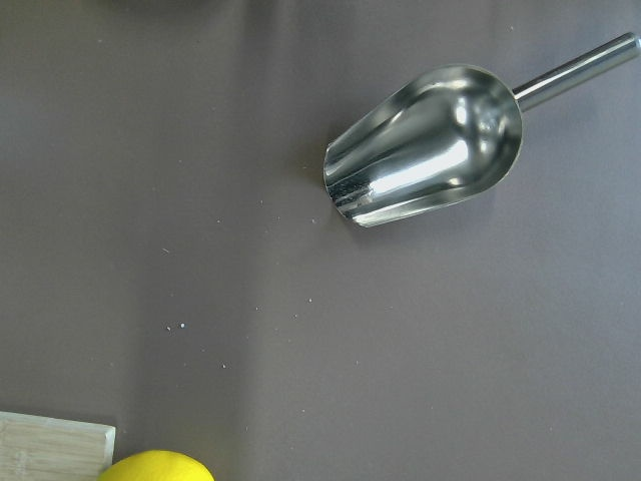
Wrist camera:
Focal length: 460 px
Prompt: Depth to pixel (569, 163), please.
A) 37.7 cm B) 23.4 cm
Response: A) 37.7 cm

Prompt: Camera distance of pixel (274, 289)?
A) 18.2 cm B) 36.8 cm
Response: B) 36.8 cm

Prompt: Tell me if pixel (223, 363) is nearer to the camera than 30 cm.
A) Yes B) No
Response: B) No

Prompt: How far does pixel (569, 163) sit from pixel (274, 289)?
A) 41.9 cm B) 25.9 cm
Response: B) 25.9 cm

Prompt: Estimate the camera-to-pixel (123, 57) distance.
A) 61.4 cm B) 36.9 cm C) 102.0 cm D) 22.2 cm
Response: B) 36.9 cm

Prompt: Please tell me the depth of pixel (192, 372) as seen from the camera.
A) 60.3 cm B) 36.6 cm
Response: B) 36.6 cm

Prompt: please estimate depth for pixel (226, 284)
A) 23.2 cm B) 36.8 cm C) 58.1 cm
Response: B) 36.8 cm

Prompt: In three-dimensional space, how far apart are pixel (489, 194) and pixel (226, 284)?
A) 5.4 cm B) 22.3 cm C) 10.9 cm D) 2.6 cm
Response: B) 22.3 cm

